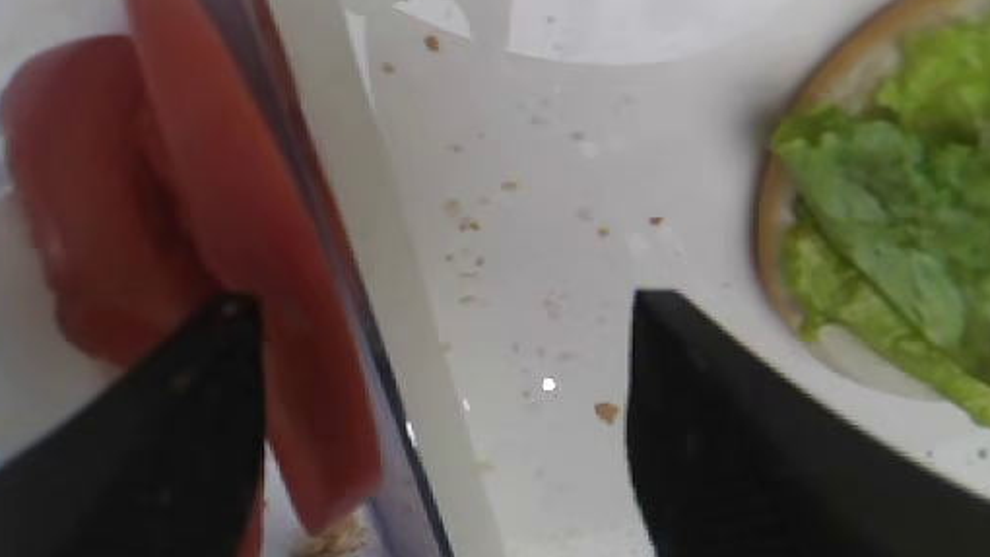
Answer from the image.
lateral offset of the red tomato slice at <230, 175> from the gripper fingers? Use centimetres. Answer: left: 2.6
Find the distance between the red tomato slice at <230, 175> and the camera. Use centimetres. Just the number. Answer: 11.4
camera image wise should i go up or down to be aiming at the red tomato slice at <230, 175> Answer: up
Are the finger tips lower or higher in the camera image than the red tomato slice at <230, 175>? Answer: lower
